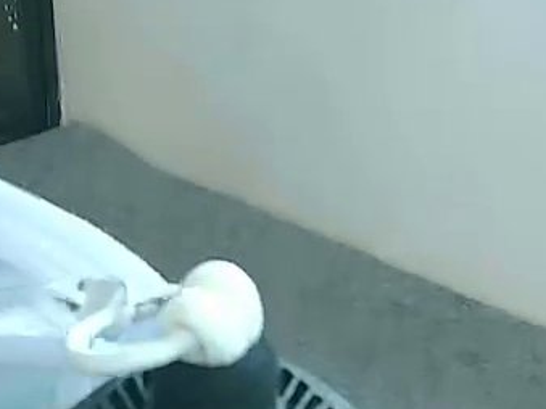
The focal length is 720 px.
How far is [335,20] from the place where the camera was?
531 mm

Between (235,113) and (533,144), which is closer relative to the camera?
(533,144)

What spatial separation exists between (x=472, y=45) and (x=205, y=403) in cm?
41.2

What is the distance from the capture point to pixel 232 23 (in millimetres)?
594

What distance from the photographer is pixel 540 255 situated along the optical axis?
1.577 ft

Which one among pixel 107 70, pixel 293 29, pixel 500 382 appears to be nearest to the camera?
pixel 500 382

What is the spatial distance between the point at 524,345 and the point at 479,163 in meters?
0.123

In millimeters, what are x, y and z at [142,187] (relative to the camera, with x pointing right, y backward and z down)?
(-118, -656, -15)

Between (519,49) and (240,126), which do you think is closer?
(519,49)

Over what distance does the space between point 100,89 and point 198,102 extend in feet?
0.455

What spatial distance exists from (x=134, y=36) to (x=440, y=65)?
311 millimetres

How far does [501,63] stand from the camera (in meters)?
0.462

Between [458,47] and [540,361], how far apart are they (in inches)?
8.13

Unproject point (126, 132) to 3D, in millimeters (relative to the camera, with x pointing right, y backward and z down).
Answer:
(-146, -724, -71)

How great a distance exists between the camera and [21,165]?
673mm

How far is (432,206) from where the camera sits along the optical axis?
0.523 m

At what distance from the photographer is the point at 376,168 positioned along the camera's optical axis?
546 millimetres

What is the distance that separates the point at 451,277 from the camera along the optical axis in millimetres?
527

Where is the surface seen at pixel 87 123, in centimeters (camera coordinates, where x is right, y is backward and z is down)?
(-19.4, -76.2, -8.5)

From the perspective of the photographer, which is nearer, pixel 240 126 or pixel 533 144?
pixel 533 144

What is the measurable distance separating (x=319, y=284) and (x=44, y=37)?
0.418 metres

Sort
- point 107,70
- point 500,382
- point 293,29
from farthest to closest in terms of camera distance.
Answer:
point 107,70, point 293,29, point 500,382

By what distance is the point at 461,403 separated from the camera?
40.5 centimetres
